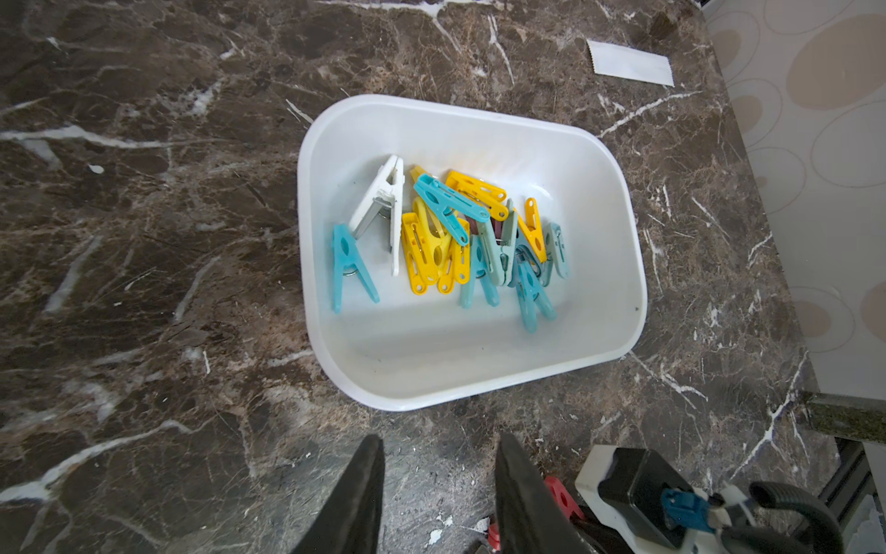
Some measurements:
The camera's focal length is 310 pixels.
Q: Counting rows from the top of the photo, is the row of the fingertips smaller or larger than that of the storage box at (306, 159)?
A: larger
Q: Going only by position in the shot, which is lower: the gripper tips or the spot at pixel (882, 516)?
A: the spot at pixel (882, 516)
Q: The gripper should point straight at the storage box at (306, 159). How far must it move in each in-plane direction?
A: 6.6 cm to the left / 6.7 cm up
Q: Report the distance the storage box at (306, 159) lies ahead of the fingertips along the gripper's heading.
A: 10.2 cm
